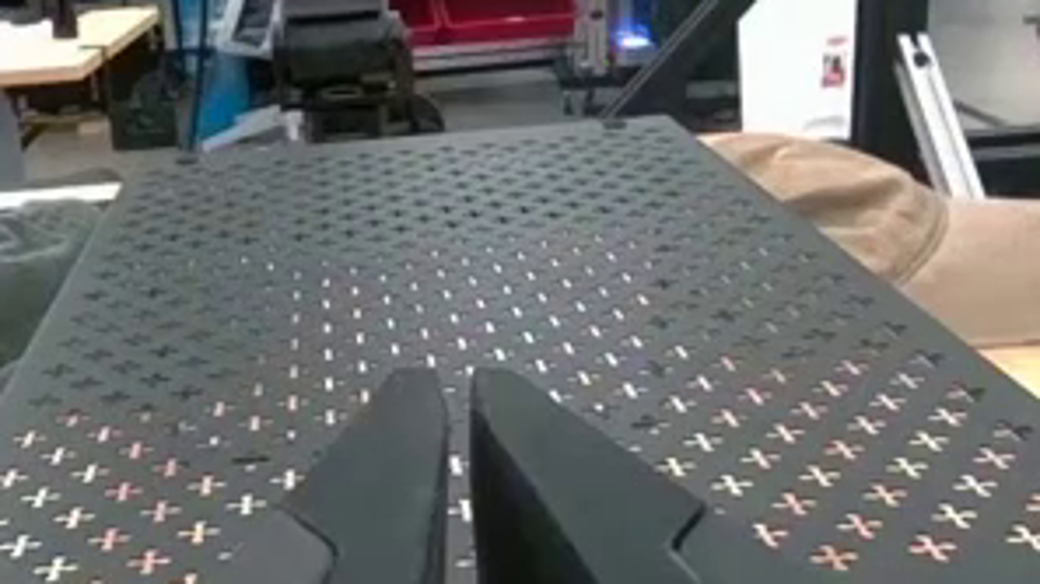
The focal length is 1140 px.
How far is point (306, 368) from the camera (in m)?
0.261
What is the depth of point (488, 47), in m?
4.694
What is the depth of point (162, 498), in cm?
21.5
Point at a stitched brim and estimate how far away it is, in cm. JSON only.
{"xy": [1006, 278], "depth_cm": 55.2}
